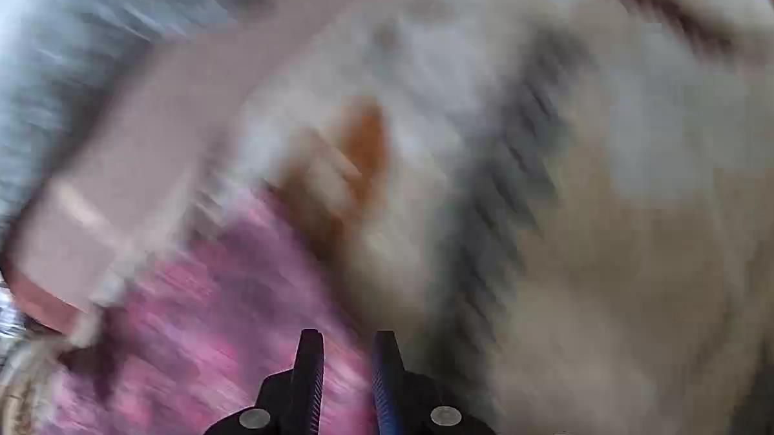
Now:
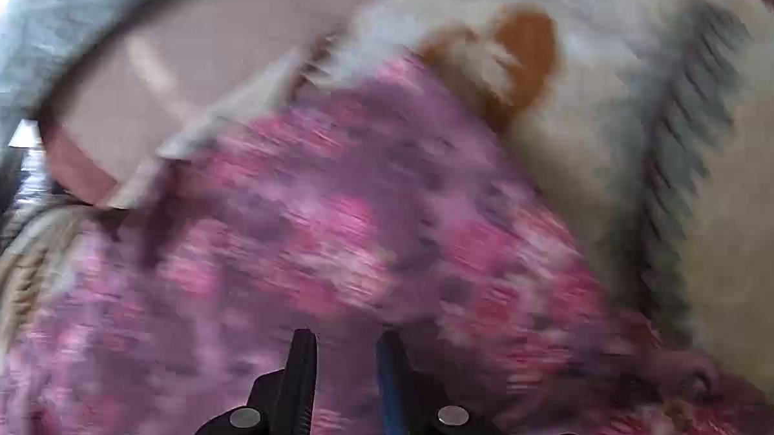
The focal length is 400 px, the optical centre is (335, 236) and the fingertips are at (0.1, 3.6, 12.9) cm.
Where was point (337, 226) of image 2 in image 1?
[216, 364]
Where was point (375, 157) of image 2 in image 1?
[232, 300]
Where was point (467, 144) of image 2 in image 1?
[297, 278]
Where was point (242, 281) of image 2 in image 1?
[165, 413]
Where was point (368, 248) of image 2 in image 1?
[236, 382]
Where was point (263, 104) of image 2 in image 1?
[169, 234]
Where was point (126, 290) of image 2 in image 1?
[93, 420]
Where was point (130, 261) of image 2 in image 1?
[90, 395]
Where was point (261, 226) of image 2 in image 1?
[171, 365]
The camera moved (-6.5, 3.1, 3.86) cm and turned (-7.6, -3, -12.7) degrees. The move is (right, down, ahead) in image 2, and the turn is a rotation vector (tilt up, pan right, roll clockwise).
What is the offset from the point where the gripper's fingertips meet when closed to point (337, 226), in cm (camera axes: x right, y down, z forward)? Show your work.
Same point in image 1: (216, 364)
Lens distortion: too large to triangulate
Depth ~ 17.1 cm
Right of the camera = (x - centre x) * depth / focal length = (337 - 335) * 17.1 / 400 = 0.1 cm
Down from the camera = (y - centre y) * depth / focal length = (226 - 236) * 17.1 / 400 = -0.4 cm
From the fingertips = (right, down, depth) - fingertips = (0.1, -0.4, 17.1) - (0.1, 3.6, 12.9) = (0.0, -4.0, 4.2) cm
Between the fingers? no
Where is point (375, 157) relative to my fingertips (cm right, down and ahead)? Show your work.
Same point in image 1: (232, 300)
Lens distortion: small
Without the rotation = (232, 300) rotated by (7.6, 3, 12.7) degrees = (249, 225)
Parallax in x = 249 - 375 = -126 px
Pixels from centre = 249 - 335 = -86 px
Depth = (focal length * move right - pixels from centre * move ahead) / parallax = (400 * (-6.5) - (-86) * 3.86) / (-126) = (-2600 - (-331.96)) / (-126) = -2268.04 / (-126) = 18.0 cm
Right of the camera = (x - centre x) * depth / focal length = (375 - 335) * 18.0 / 400 = 1.8 cm
Down from the camera = (y - centre y) * depth / focal length = (157 - 236) * 18.0 / 400 = -3.6 cm
From the fingertips = (right, down, depth) - fingertips = (1.8, -3.6, 18.0) - (0.1, 3.6, 12.9) = (1.7, -7.2, 5.1) cm
Between the fingers? no
